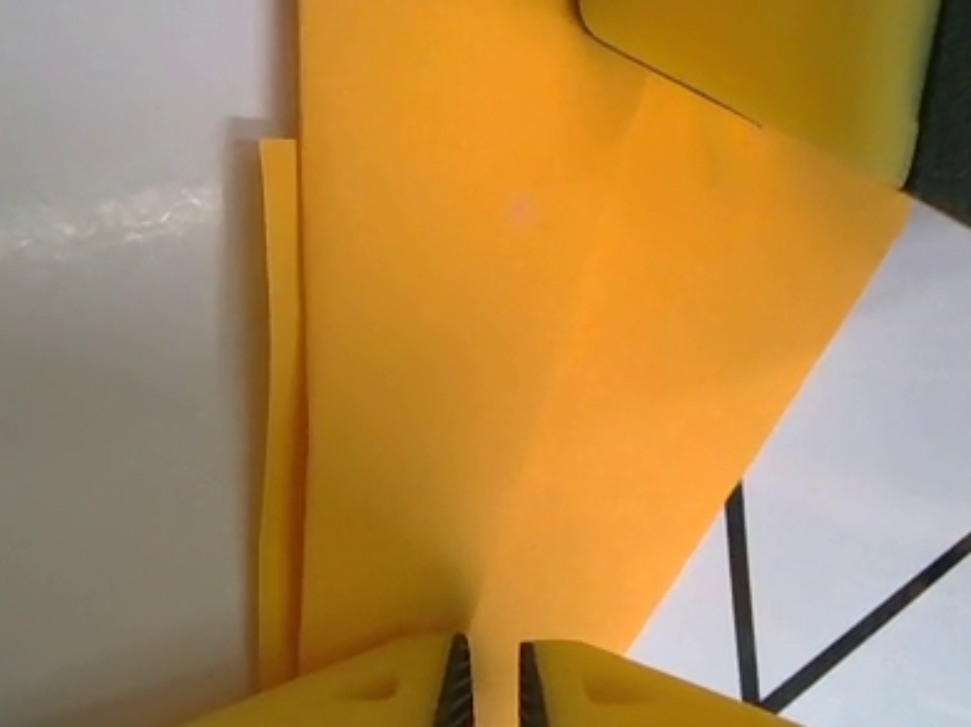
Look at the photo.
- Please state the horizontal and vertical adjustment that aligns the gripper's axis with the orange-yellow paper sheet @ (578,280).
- 9mm to the right / 30mm up.
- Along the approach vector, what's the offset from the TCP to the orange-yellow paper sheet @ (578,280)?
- 26mm.
